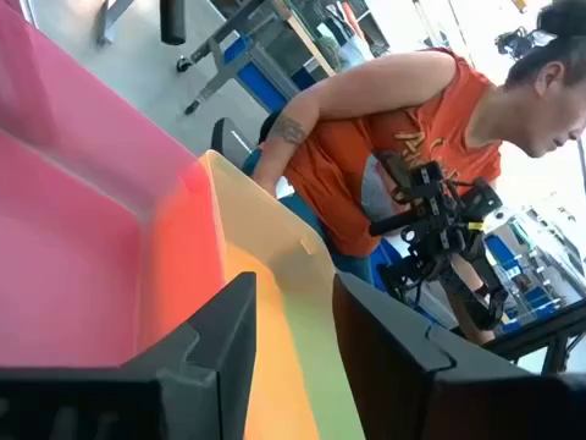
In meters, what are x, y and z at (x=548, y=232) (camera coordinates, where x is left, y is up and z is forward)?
(-2.245, -0.115, 3.669)

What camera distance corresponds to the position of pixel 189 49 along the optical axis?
238.1cm

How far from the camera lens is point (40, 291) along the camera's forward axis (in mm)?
194

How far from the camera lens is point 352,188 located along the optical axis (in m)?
0.774

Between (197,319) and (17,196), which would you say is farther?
(17,196)

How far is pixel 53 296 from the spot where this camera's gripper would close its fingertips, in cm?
15.8

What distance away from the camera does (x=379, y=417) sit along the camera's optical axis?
0.082 meters

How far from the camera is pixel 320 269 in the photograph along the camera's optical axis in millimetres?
424

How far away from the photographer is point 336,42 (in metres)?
2.818

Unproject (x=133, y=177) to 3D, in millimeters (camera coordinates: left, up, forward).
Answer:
(116, 31, 279)

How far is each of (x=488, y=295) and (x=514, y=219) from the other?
3.299 metres

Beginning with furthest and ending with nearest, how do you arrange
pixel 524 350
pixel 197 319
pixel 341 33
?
pixel 341 33, pixel 524 350, pixel 197 319

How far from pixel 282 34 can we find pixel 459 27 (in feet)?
5.099

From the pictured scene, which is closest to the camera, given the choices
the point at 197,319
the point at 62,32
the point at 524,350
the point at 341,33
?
the point at 197,319

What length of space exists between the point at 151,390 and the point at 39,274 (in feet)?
0.677

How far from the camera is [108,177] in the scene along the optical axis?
27.4cm

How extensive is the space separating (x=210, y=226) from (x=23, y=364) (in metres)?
0.119

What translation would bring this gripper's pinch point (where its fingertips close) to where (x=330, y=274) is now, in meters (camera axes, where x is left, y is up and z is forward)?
(-0.036, -0.037, 0.306)

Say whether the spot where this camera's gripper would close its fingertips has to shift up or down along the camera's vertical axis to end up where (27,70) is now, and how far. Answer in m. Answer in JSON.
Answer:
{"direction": "up", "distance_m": 0.106}

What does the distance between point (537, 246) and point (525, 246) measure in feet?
0.305

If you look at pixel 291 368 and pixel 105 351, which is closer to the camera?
pixel 105 351

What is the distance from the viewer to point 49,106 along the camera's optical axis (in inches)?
9.16

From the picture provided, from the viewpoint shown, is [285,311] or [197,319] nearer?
[197,319]

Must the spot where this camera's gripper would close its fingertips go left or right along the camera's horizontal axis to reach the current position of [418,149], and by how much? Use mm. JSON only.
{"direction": "right", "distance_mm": 221}

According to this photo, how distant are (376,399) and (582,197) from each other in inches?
146.99

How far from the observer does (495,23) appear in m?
3.044

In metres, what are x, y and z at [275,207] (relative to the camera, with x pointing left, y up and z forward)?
(0.018, 0.012, 0.373)
